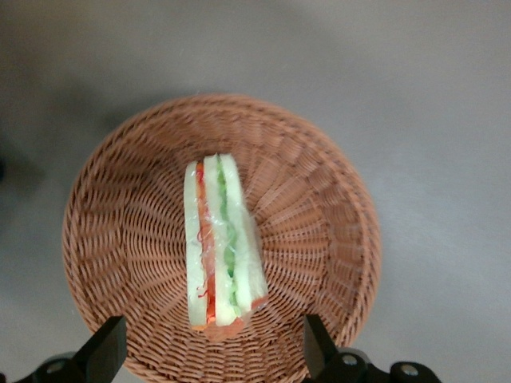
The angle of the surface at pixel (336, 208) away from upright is 31 degrees.
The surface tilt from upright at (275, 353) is 45 degrees.
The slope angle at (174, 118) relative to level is 63 degrees.
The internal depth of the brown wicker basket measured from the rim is 4.5 cm.
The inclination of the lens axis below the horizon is 83 degrees.
